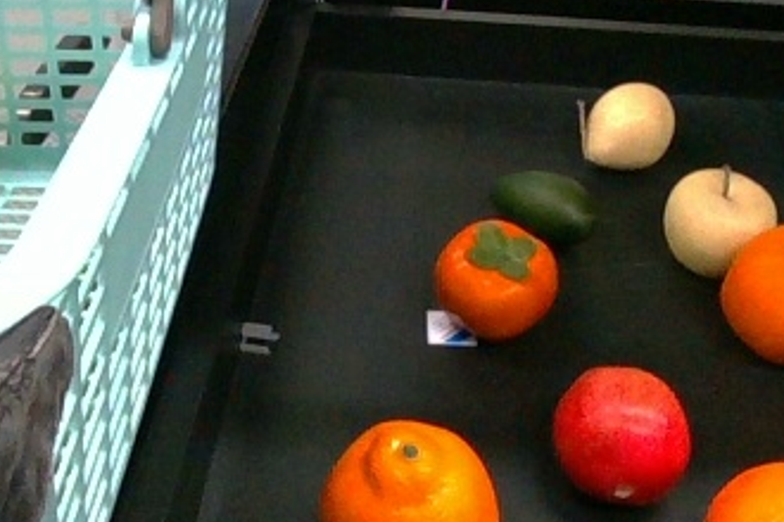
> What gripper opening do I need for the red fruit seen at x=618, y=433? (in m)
0.081 m.
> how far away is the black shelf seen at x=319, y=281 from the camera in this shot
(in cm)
73.2 cm.
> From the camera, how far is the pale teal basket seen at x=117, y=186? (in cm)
21.9 cm.
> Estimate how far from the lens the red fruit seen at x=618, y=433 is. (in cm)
53.8 cm.
